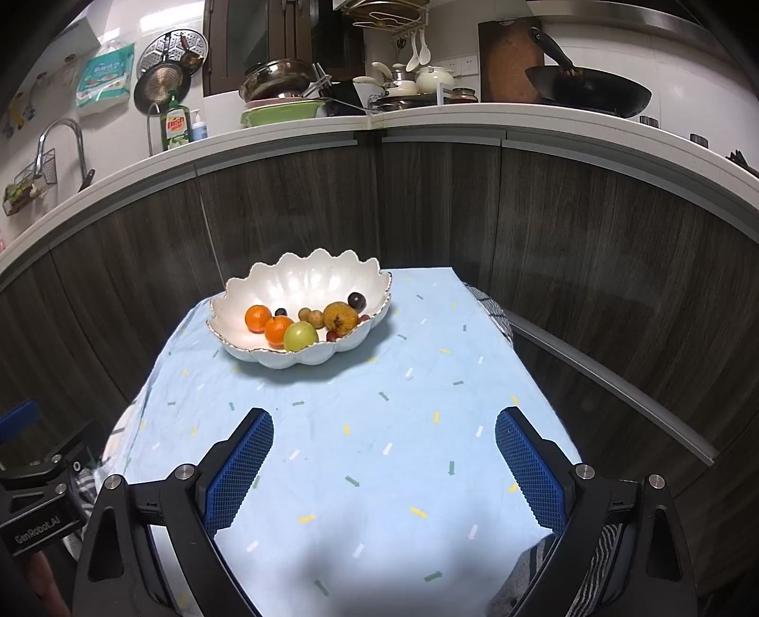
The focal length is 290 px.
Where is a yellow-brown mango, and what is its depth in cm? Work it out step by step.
Position in the image: (340, 316)
Endpoints: (328, 330), (351, 306)
Apparent span = √((351 − 328)² + (330 − 306)²) = 33 px
Actual span ≈ 4.6 cm
Distance from the camera = focal length × actual span ÷ apparent span = 290 × 4.6 ÷ 33 = 40.4 cm
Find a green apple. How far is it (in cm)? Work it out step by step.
Position in the image: (300, 336)
Endpoints: (283, 343), (314, 328)
Apparent span = √((314 − 283)² + (343 − 328)²) = 34 px
Actual span ≈ 4.6 cm
Distance from the camera = focal length × actual span ÷ apparent span = 290 × 4.6 ÷ 34 = 39.2 cm
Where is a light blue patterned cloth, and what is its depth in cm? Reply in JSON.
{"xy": [379, 427], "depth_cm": 29.9}
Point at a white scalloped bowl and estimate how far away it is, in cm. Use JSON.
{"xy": [309, 280], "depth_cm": 52.3}
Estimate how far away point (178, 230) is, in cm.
48.3
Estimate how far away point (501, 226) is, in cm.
47.5
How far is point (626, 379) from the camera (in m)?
0.356
